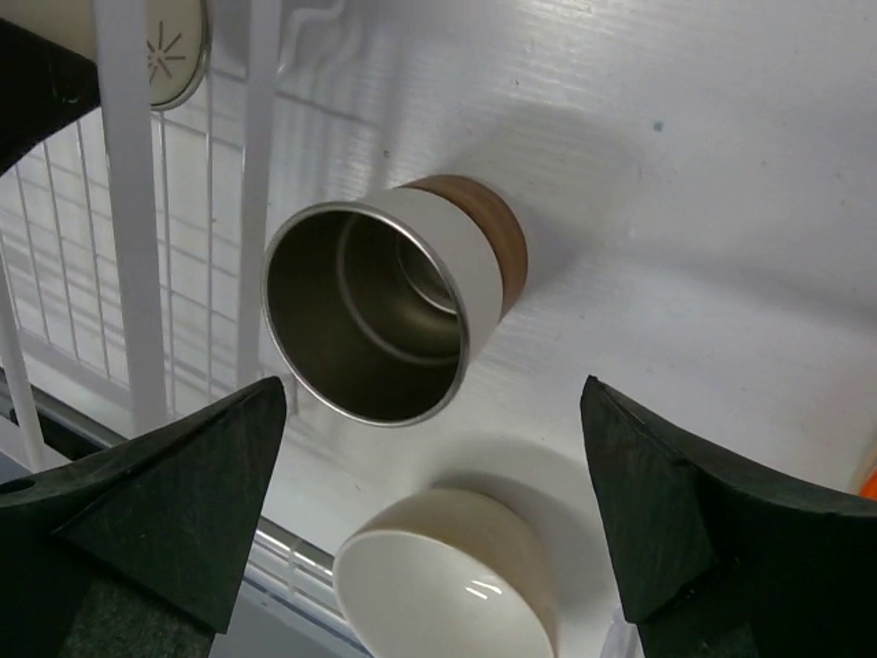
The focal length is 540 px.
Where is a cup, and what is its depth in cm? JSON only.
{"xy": [388, 287], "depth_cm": 24.2}
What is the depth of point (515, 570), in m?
0.24
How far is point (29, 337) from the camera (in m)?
0.44
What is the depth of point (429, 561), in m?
0.33
